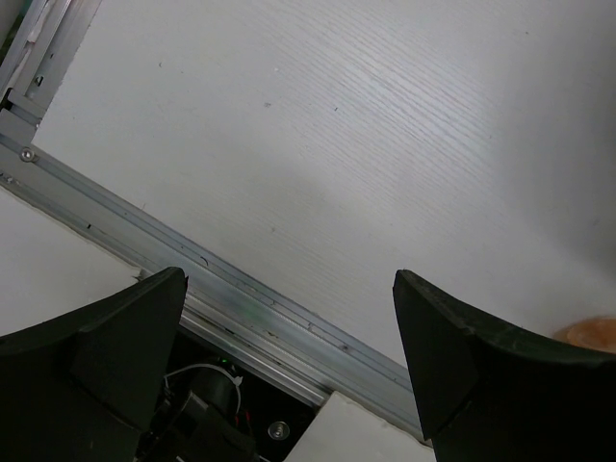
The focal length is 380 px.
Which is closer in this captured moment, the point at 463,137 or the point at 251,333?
the point at 463,137

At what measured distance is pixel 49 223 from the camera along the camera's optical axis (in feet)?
1.06

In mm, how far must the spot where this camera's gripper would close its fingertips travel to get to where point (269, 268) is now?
189

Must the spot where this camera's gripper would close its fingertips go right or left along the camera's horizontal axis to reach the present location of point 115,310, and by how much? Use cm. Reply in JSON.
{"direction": "left", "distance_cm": 4.3}

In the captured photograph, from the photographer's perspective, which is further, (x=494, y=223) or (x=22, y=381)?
(x=494, y=223)

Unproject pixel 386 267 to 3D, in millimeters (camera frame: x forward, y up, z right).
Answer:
(336, -29, 76)

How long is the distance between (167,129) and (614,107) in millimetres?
373

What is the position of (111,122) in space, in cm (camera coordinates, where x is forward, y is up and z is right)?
(31.5, 9.4, -15.9)

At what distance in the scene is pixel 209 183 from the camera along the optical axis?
0.32 m

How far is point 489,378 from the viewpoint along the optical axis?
0.07m

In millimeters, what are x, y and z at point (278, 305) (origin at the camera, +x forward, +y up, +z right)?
(349, -65, -20)

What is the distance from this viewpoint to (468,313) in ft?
0.32

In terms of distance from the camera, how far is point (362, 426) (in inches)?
13.91

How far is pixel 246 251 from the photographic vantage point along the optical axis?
33.4 cm

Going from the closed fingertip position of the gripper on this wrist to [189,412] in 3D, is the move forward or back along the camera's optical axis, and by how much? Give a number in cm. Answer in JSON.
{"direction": "forward", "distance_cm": 8.1}

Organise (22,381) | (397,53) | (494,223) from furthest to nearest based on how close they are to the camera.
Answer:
(494,223) → (397,53) → (22,381)

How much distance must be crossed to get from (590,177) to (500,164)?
0.08 meters

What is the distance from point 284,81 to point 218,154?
82 millimetres

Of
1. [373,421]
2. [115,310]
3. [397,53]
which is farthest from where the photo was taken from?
[373,421]

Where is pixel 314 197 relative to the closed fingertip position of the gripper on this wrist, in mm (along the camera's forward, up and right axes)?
(176, 48, 17)

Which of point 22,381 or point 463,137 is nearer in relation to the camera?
point 22,381

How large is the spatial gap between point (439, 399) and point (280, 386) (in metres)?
0.28

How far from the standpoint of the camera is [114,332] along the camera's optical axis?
96 millimetres

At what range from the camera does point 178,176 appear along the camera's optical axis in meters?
0.32

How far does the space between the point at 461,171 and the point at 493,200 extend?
0.126 feet

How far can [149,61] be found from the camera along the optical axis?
1.005ft

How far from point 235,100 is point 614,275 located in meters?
0.37
